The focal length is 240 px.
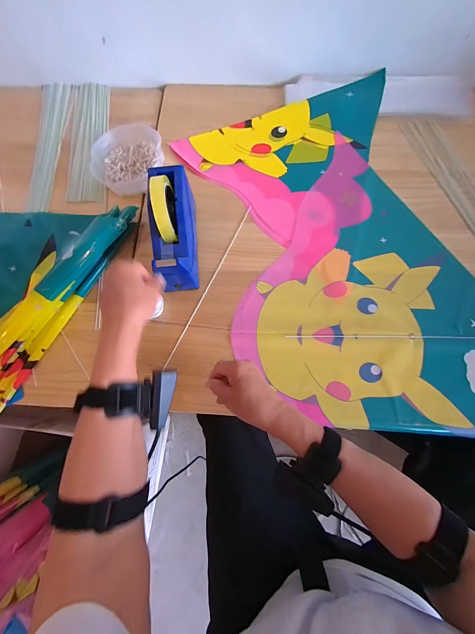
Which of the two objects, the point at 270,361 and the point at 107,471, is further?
the point at 270,361

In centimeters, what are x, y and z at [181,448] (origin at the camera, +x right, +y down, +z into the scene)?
(-20.5, 48.3, 86.6)

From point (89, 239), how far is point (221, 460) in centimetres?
45.8

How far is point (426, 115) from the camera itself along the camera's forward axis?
546 millimetres

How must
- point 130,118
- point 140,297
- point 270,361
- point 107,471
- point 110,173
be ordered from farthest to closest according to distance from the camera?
point 130,118
point 110,173
point 270,361
point 140,297
point 107,471

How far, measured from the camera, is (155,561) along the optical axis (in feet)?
2.524

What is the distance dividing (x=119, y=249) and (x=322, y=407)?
1.594ft

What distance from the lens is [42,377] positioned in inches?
17.02

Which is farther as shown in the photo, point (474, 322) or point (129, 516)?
point (474, 322)

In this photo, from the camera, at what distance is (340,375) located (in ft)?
1.343

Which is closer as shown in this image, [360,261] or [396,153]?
[360,261]

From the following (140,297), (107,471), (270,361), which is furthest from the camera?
(270,361)

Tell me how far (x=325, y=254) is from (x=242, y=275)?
16.9 centimetres

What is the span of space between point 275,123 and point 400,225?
375mm

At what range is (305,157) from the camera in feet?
1.746

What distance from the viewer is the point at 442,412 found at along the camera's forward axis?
0.391m

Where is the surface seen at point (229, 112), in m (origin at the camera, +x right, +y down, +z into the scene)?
(-0.019, -0.489, 0.564)

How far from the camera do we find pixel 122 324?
259 mm

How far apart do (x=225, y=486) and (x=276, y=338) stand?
0.874 ft

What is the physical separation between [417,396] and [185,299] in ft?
1.429

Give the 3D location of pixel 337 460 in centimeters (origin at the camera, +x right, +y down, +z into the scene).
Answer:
(10.8, 15.4, 25.4)

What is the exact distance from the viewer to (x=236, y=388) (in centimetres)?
30.2

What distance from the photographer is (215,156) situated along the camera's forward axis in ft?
1.767
